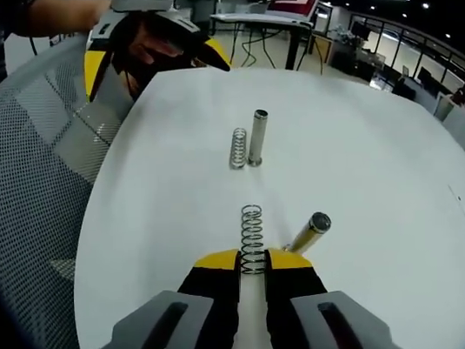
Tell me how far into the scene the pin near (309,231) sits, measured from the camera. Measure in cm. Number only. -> 8.9
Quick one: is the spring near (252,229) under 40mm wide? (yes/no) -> yes
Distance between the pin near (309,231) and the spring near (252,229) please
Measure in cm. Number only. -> 5.9
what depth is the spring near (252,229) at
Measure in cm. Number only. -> 13.9
